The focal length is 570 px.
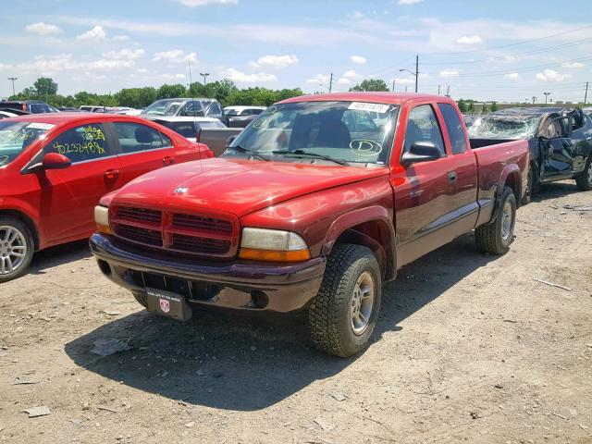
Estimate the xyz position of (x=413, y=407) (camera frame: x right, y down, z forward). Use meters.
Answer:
(0.71, 1.12, 3.44)

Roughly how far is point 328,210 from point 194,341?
1.54 metres

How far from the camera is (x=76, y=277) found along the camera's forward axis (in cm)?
592

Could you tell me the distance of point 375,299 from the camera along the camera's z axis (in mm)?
4258

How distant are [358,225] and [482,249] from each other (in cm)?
322

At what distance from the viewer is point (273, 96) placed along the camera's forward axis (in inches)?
2437

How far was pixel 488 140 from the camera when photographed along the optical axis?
8.12 metres

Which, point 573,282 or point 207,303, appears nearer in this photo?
point 207,303

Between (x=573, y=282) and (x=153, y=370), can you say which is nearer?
(x=153, y=370)

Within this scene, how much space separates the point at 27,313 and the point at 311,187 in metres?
2.87

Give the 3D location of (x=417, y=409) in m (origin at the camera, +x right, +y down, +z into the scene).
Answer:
(0.73, 1.13, 3.42)

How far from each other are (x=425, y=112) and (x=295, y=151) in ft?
4.59

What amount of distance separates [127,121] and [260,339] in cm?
404

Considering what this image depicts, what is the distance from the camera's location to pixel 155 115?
17406 mm

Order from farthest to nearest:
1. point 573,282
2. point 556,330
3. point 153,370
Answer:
1. point 573,282
2. point 556,330
3. point 153,370

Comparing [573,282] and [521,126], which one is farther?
[521,126]

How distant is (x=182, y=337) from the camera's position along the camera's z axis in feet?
14.5

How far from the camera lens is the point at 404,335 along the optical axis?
4.52 meters

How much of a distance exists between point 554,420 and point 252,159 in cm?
292

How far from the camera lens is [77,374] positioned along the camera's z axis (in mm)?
3832

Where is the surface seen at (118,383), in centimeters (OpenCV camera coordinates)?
(-115, 105, 370)

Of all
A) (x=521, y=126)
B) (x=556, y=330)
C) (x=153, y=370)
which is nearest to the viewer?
(x=153, y=370)

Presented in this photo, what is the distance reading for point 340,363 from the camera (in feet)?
13.1
